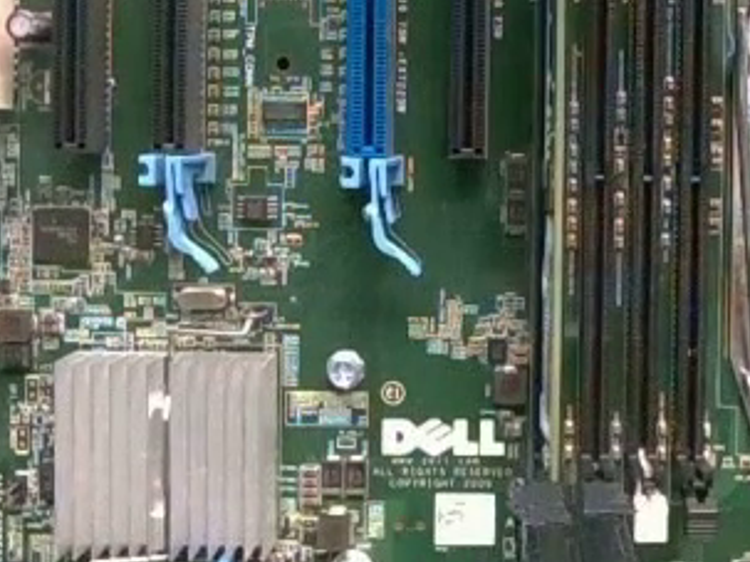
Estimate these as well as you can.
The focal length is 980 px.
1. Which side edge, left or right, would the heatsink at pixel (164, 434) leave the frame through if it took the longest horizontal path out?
right
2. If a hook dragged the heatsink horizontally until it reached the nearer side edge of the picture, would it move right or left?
left
